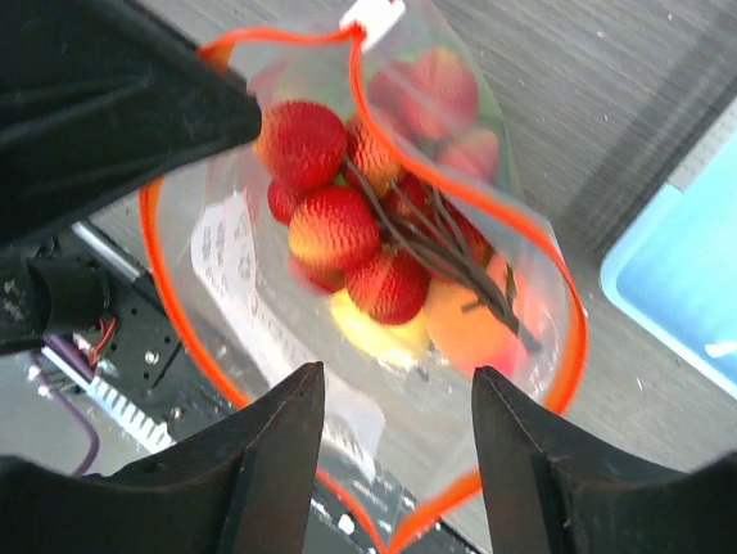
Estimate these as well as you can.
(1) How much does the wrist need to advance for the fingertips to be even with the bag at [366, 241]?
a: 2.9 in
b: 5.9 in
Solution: a
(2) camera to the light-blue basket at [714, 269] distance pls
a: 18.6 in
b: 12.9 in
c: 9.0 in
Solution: b
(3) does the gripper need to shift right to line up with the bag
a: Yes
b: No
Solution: b
